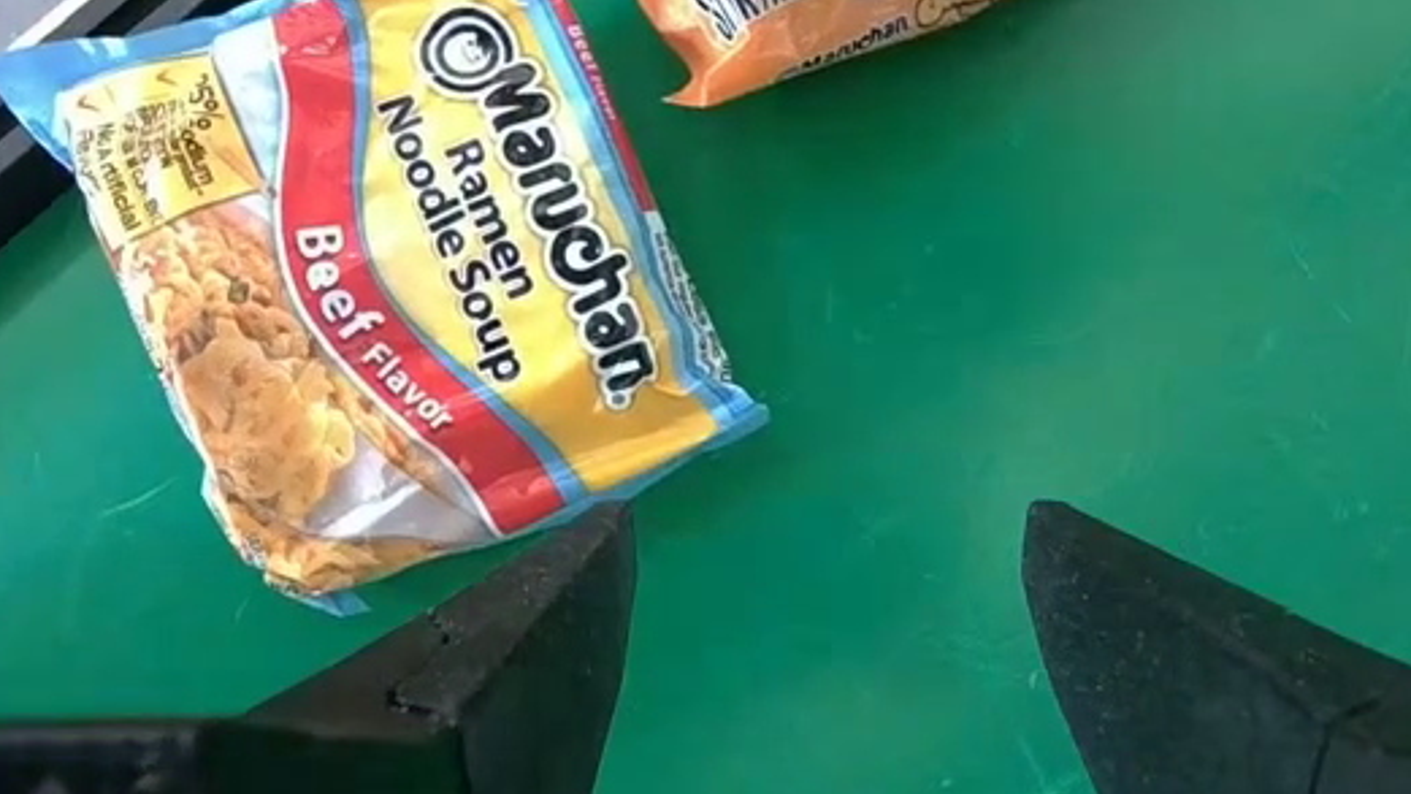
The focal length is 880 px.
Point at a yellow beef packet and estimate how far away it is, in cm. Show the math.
Pixel: (394, 269)
Opposite edges: (151, 352), (624, 125)
Span in pixels = √((624 - 151)² + (352 - 125)²) = 525 px
Real span ≈ 11.0 cm
Distance = focal length × real span / span in pixels = 880 × 11.0 / 525 = 18.4 cm
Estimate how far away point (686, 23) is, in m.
0.197
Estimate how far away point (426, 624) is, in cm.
7.2
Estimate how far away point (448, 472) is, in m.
0.184
